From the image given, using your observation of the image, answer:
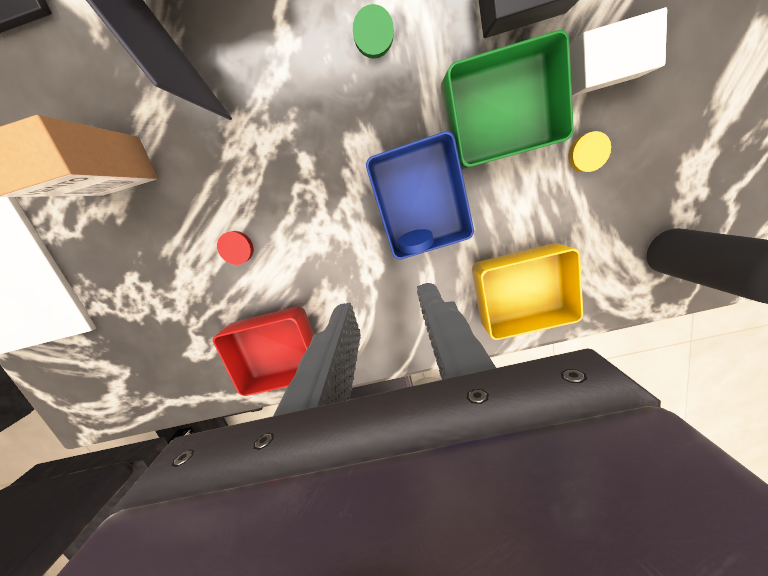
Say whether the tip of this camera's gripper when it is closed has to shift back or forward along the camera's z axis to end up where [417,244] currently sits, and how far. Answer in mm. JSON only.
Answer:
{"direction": "forward", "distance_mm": 160}

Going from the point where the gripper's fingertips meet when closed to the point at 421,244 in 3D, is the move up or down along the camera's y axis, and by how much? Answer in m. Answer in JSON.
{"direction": "up", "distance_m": 0.066}

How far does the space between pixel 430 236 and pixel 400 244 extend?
3.7 centimetres

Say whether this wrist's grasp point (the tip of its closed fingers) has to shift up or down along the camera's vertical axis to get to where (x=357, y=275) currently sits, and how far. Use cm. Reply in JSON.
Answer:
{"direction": "up", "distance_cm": 3.2}

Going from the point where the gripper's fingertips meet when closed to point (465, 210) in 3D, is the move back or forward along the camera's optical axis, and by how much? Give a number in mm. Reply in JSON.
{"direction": "forward", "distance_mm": 160}

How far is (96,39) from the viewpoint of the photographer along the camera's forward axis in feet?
1.061

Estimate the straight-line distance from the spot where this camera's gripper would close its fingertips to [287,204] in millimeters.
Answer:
261

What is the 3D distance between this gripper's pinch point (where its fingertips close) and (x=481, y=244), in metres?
0.255

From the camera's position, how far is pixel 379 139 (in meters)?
0.353

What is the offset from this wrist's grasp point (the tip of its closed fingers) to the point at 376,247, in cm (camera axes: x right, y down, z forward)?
(-1.3, -6.9, 21.0)

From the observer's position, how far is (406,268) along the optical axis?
404 mm

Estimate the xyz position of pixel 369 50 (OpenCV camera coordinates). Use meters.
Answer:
(-0.016, -0.257, 0.317)

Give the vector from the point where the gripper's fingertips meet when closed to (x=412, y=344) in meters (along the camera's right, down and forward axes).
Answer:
(0.040, 0.071, 0.256)

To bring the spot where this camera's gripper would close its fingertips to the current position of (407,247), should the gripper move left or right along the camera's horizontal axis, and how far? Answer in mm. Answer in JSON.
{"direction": "right", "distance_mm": 26}

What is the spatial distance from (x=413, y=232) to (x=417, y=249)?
0.124 feet

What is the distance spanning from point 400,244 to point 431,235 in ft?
0.128

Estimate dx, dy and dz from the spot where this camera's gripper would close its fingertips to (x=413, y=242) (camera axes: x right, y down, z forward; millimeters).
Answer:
(33, -69, 167)

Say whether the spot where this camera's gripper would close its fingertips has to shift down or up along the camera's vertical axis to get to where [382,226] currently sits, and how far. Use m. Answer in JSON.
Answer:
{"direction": "up", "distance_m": 0.096}

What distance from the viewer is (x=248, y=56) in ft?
1.075

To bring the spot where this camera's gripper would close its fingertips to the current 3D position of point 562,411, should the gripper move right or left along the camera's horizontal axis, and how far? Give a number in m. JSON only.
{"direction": "right", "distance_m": 0.031}
